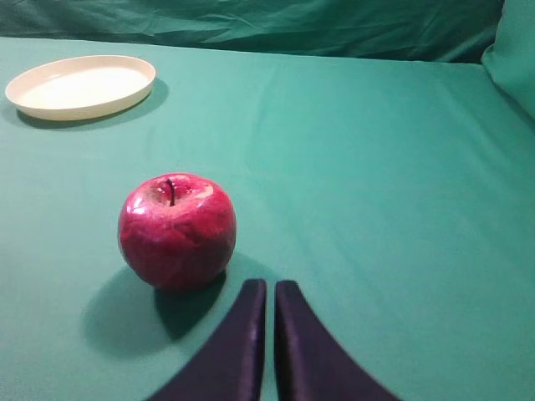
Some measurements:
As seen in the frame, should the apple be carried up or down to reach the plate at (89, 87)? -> up
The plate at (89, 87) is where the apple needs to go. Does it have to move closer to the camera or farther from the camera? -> farther
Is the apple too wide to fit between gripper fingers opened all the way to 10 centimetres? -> no
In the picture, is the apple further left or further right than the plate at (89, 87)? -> right
